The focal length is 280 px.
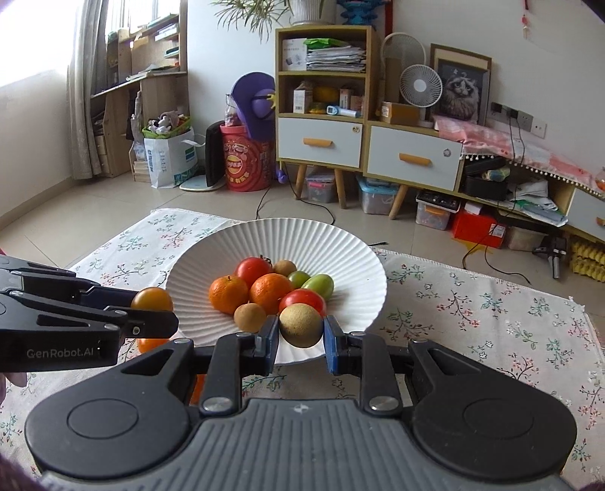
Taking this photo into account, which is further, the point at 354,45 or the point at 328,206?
the point at 328,206

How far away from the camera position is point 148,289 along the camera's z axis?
169 millimetres

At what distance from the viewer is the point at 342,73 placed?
878 mm

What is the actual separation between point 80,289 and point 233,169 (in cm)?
128.4

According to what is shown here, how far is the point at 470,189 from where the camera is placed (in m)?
0.91

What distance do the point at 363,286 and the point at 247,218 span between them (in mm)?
958

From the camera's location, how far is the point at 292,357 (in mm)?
186

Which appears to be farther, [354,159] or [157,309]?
[354,159]

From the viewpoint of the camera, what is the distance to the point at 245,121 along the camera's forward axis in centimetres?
115.9

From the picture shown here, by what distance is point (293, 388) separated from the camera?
20.2 centimetres

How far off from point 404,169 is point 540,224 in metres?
0.65

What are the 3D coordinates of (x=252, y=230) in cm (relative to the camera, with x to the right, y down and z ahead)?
(-5.7, -3.2, 33.5)

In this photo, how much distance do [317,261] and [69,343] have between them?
0.26m

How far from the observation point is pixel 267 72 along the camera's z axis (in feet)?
3.88

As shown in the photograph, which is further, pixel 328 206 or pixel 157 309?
pixel 328 206

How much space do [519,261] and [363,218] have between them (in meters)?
0.70

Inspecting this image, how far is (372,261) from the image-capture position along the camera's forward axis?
275 millimetres

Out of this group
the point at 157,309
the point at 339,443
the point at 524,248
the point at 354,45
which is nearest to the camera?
the point at 339,443

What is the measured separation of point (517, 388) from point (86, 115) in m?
2.40

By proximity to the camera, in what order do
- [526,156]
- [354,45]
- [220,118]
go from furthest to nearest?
[220,118], [354,45], [526,156]

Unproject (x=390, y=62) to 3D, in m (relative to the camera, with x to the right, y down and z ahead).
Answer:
(0.362, -0.776, 0.888)

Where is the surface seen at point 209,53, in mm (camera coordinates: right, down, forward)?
(-515, -1164, 1237)

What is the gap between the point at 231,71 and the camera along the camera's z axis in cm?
125.6
